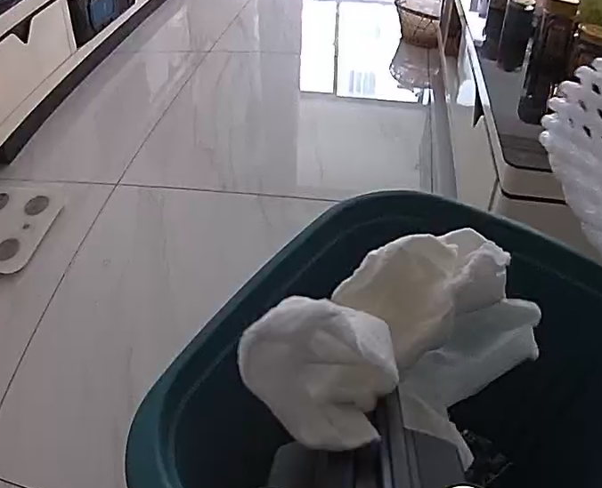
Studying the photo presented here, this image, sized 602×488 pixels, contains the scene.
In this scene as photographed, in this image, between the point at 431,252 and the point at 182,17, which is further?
the point at 182,17

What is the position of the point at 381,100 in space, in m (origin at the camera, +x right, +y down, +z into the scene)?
(0.248, -0.453, 1.674)

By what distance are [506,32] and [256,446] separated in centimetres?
106.6

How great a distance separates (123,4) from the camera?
197.3cm

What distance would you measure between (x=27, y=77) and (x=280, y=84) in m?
0.827

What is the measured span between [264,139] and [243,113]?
0.532ft

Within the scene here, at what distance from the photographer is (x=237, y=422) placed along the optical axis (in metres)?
0.229

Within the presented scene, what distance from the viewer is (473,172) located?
1.006 meters

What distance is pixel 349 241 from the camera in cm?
25.7

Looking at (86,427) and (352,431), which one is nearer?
(352,431)

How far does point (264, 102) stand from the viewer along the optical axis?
1675 mm

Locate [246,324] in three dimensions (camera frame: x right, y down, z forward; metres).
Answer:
(-0.022, 0.032, 0.217)

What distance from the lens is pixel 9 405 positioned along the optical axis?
3.003ft

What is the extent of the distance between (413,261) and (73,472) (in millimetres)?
902

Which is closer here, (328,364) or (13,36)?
(328,364)

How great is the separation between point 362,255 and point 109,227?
111.8 centimetres

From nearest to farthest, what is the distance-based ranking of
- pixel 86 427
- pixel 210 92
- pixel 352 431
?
1. pixel 352 431
2. pixel 86 427
3. pixel 210 92

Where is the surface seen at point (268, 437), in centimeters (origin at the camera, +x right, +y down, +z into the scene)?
(-1.7, 9.6, 26.1)

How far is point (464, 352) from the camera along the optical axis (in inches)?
5.19

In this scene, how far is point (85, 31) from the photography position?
174.9cm

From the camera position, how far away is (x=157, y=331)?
1.047 meters

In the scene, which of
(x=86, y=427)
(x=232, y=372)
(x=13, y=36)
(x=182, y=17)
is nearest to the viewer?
(x=232, y=372)

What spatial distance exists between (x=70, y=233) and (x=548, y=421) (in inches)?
47.42
